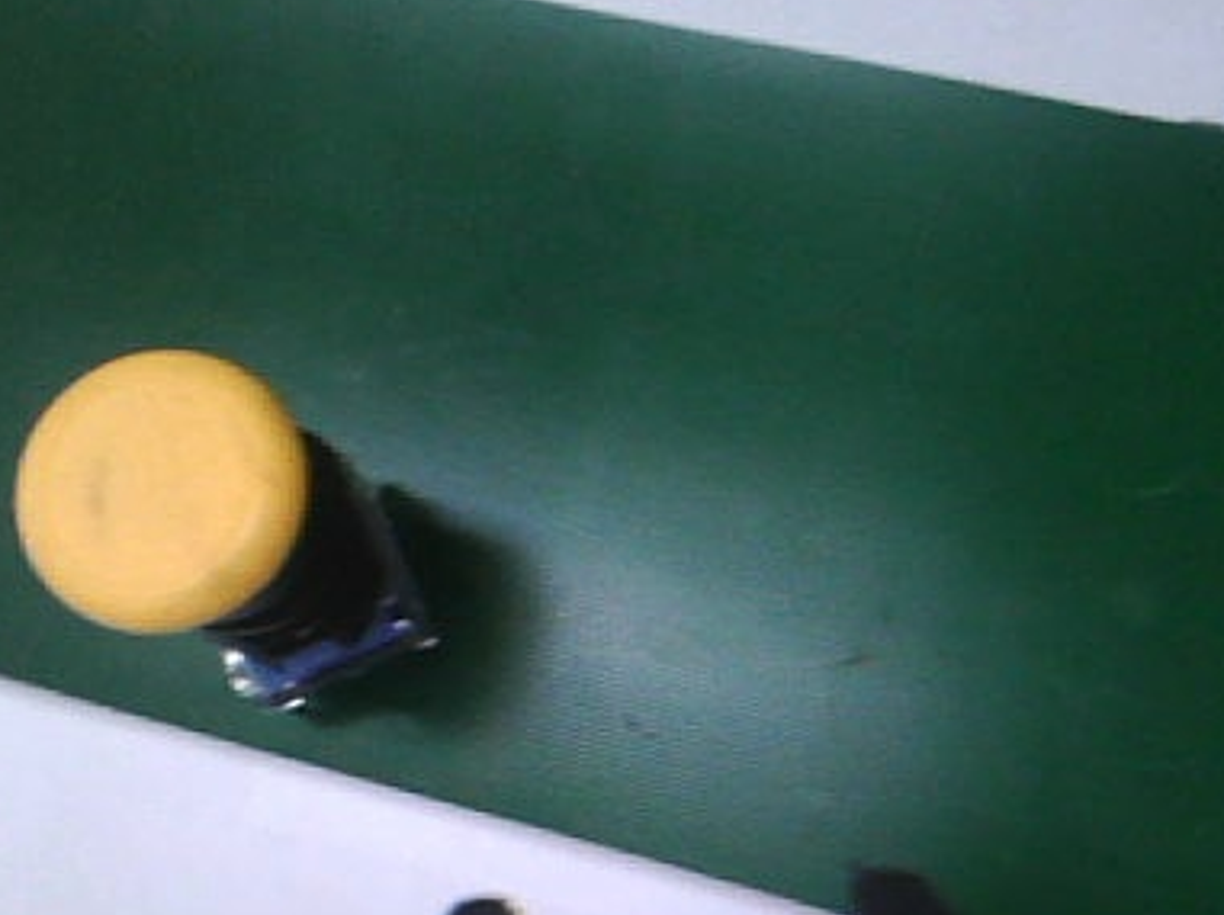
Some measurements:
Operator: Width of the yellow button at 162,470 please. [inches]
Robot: 1.4 in wide.
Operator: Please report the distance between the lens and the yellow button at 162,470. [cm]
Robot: 20.2 cm, roughly.
